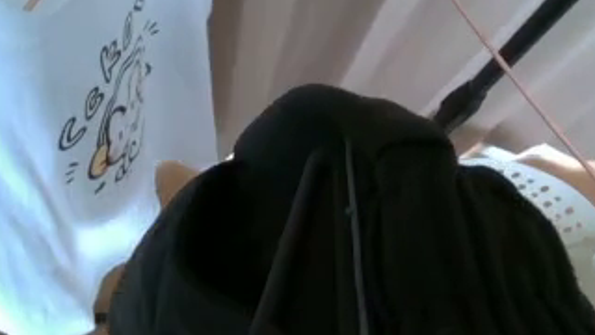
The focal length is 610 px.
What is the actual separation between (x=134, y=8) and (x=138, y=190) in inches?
12.33

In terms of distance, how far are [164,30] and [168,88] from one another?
0.114 metres

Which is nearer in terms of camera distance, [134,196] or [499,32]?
[134,196]

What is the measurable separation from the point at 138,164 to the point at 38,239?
29.6cm

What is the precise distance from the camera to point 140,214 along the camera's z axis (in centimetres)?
86.7

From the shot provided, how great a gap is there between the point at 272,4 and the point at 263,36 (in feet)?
0.276

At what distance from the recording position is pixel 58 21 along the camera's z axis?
0.420 meters

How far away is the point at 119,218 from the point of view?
78.3 centimetres

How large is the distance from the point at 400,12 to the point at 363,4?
75mm

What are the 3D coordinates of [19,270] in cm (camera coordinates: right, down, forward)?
(-20.0, 7.5, 44.9)

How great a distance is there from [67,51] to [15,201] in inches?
4.47

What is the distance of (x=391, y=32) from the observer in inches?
39.20

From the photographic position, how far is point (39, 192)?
19.43 inches

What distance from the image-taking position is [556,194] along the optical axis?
4.093ft

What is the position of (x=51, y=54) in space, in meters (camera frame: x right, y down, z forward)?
(-0.167, -0.077, 0.427)

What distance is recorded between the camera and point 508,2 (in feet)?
3.061

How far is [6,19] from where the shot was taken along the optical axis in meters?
0.355

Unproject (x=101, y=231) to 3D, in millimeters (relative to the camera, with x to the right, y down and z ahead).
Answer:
(-234, 77, 744)

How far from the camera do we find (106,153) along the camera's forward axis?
2.046 ft
